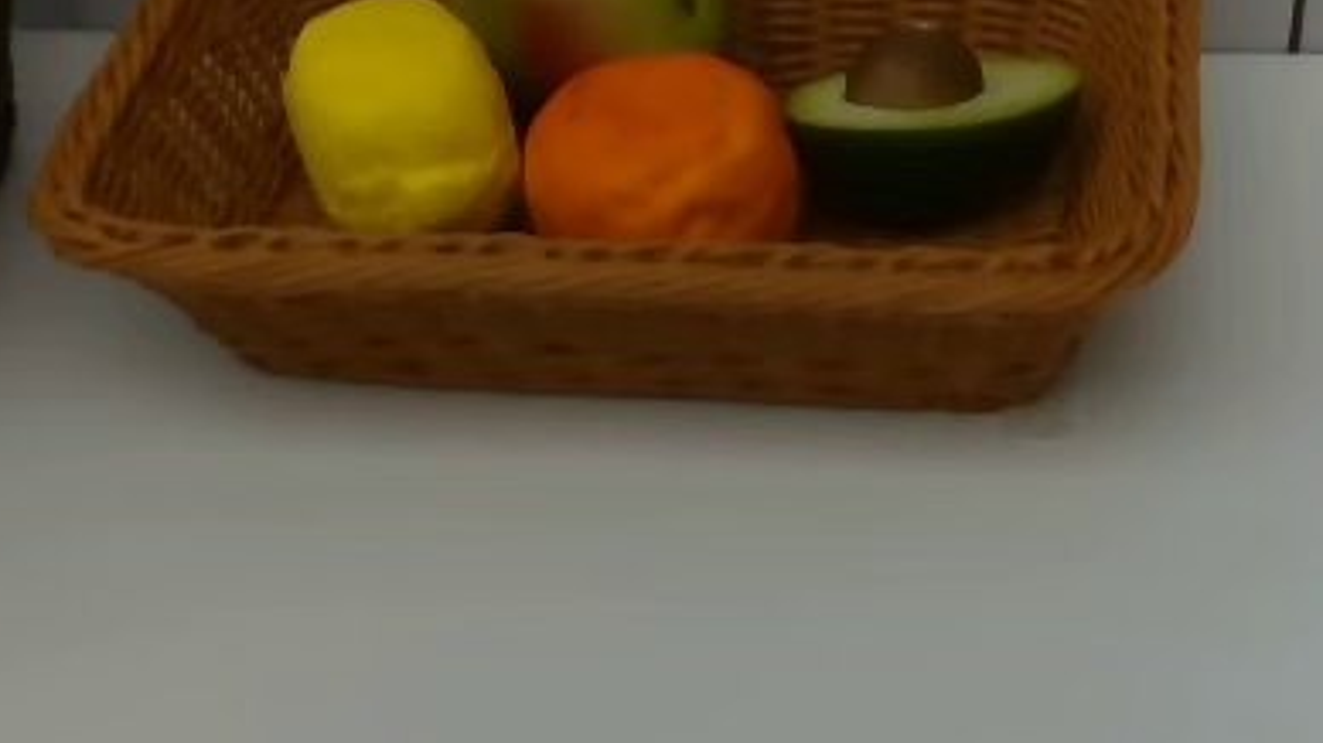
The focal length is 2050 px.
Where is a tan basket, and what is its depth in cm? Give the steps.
Location: (172, 182)
Opposite edges: (68, 121), (1200, 145)
Size in pixels = sqrt((1200 - 68)**2 + (145 - 121)**2) = 1132 px
Real size ~ 29.4 cm
Distance from the camera = focal length * real size / size in pixels = 2050 * 29.4 / 1132 = 53.2 cm
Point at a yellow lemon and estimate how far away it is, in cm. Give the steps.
Location: (390, 90)
Opposite edges: (288, 112), (509, 112)
Size in pixels = 509 - 288 = 221 px
Real size ~ 5.9 cm
Distance from the camera = focal length * real size / size in pixels = 2050 * 5.9 / 221 = 54.7 cm
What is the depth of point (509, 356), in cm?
55.1
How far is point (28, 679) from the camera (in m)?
0.510
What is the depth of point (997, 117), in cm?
56.8
